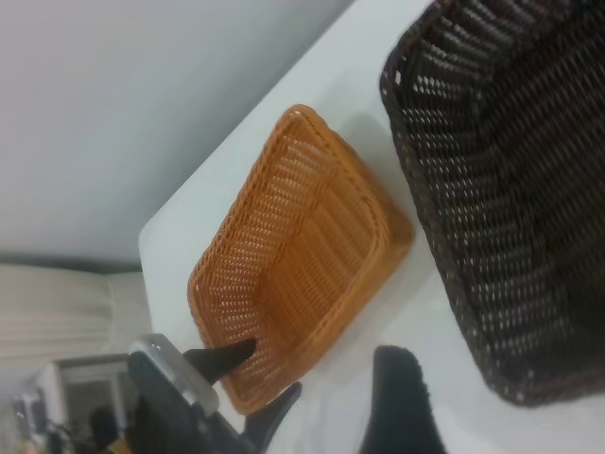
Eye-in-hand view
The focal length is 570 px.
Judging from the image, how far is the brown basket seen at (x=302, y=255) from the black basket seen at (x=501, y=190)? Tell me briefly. My estimate is 25.4 centimetres.
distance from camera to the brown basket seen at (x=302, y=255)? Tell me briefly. Roughly 66.2 centimetres.
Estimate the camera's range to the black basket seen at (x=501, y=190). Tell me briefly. Close to 47.7 centimetres.
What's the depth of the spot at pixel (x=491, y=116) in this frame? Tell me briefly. It's roughly 50.3 centimetres from the lens.
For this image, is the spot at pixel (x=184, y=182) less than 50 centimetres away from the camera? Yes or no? no
